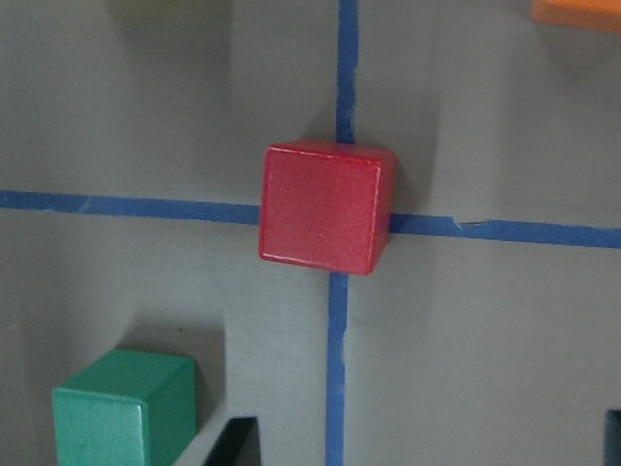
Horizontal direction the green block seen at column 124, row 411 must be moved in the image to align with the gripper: right.
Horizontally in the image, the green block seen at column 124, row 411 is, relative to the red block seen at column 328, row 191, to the left.
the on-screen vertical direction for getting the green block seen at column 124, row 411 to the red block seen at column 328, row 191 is up
